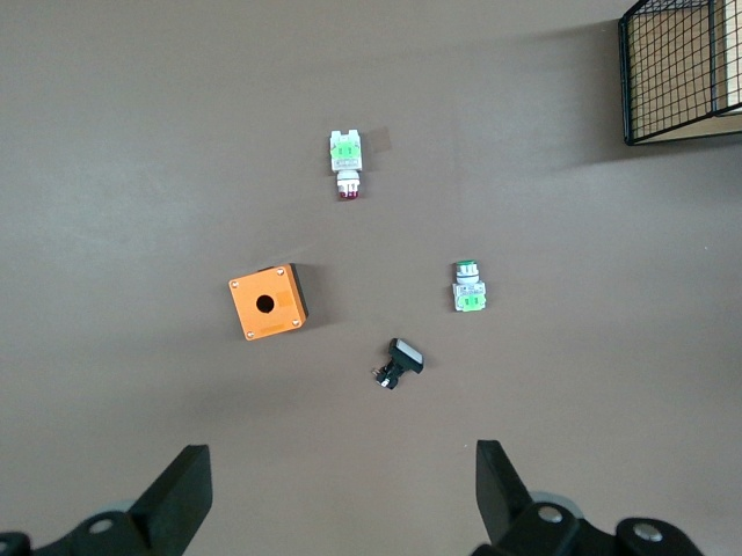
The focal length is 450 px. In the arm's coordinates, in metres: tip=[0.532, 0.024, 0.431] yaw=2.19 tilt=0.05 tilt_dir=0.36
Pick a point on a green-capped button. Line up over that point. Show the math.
Green-capped button: pixel (468, 287)
Where the gripper would land: (371, 286)
Error right in the image ≈ 0.126 m
Error up in the image ≈ -0.001 m
Image right, in the arm's axes = (cos(yaw), sin(yaw)) = (cos(2.19), sin(2.19)) = (-0.580, 0.814)
Image up, in the arm's axes = (-sin(yaw), cos(yaw)) = (-0.814, -0.580)
Move = error right × image right + error up × image up = 0.126 × (-0.580, 0.814) + (-0.001) × (-0.814, -0.580) = (-0.072, 0.103) m
New position = tip + move = (0.532, 0.024) + (-0.072, 0.103) = (0.460, 0.127) m
Length of the move = √((-0.072)² + 0.103²) = 0.126 m
Already lined up (within 0.02 m)? 0.126 ≥ 0.02, so no
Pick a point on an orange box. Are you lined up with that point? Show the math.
Orange box: pixel (266, 304)
Where the gripper would land: (371, 286)
Error right in the image ≈ -0.125 m
Error up in the image ≈ -0.010 m
Image right, in the arm's axes = (cos(yaw), sin(yaw)) = (cos(2.19), sin(2.19)) = (-0.580, 0.814)
Image up, in the arm's axes = (-sin(yaw), cos(yaw)) = (-0.814, -0.580)
Move = error right × image right + error up × image up = -0.125 × (-0.580, 0.814) + (-0.010) × (-0.814, -0.580) = (0.081, -0.096) m
New position = tip + move = (0.532, 0.024) + (0.081, -0.096) = (0.613, -0.072) m
Length of the move = √(0.081² + (-0.096)²) = 0.126 m
Lined up (within 0.02 m)? 0.126 ≥ 0.02, so no
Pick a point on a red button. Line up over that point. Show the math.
Red button: pixel (346, 162)
Where the gripper would land: (371, 286)
Error right in the image ≈ -0.026 m
Error up in the image ≈ 0.158 m
Image right, in the arm's axes = (cos(yaw), sin(yaw)) = (cos(2.19), sin(2.19)) = (-0.580, 0.814)
Image up, in the arm's axes = (-sin(yaw), cos(yaw)) = (-0.814, -0.580)
Move = error right × image right + error up × image up = -0.026 × (-0.580, 0.814) + 0.158 × (-0.814, -0.580) = (-0.114, -0.113) m
New position = tip + move = (0.532, 0.024) + (-0.114, -0.113) = (0.418, -0.089) m
Length of the move = √((-0.114)² + (-0.113)²) = 0.161 m
Already lined up (within 0.02 m)? 0.161 ≥ 0.02, so no
